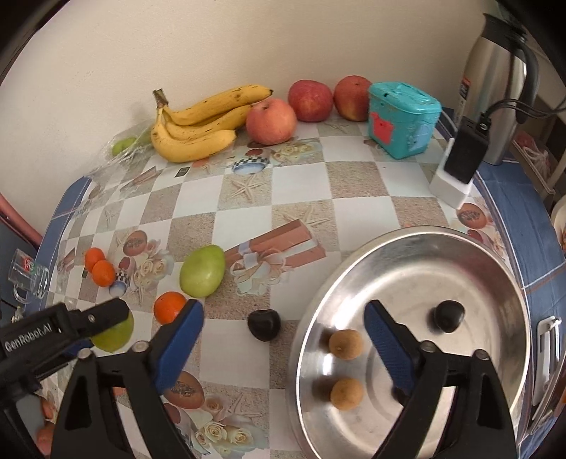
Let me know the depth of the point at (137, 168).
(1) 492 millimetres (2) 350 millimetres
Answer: 2
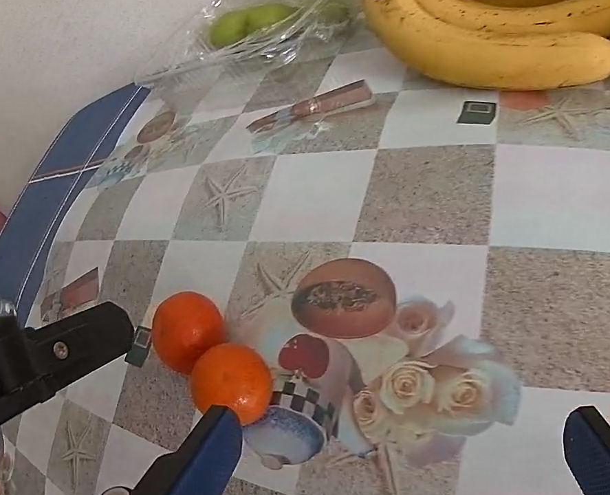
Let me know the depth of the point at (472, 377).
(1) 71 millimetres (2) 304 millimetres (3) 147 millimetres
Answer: 3
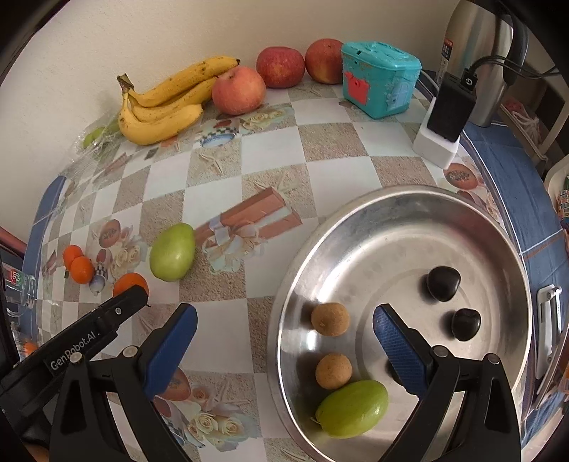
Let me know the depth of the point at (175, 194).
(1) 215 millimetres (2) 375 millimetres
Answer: 1
